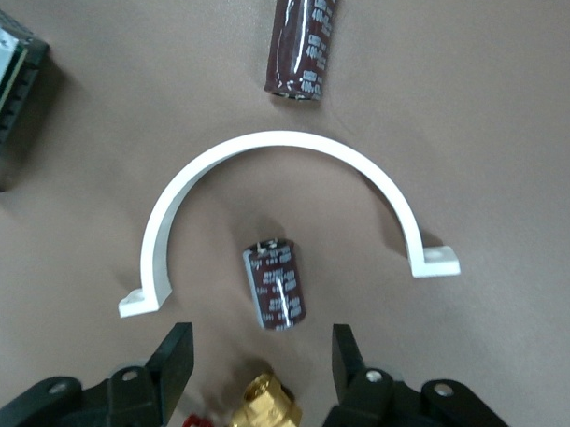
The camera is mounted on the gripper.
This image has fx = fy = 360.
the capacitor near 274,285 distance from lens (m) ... 0.201
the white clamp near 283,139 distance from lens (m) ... 0.190
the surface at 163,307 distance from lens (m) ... 0.239
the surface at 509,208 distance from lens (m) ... 0.209
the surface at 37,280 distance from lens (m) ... 0.242
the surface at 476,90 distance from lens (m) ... 0.197
